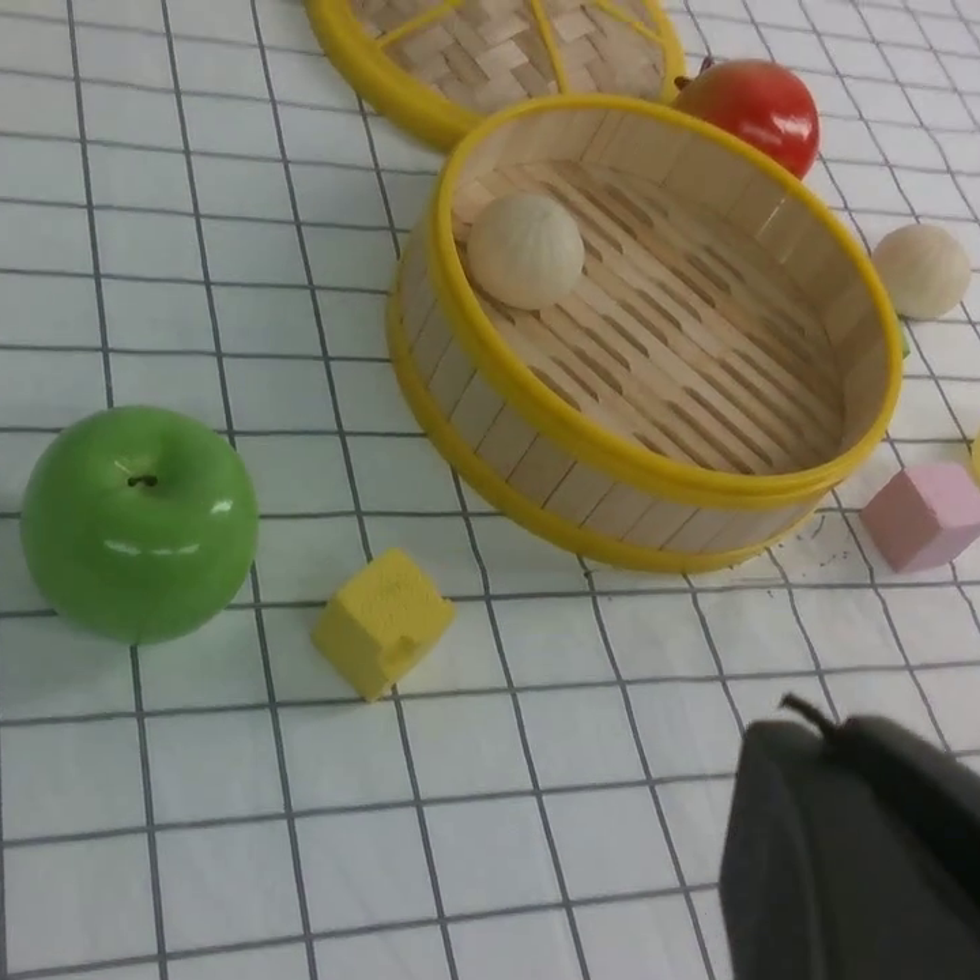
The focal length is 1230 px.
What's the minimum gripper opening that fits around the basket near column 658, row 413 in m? about 0.21 m
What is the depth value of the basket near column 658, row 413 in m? about 0.54 m
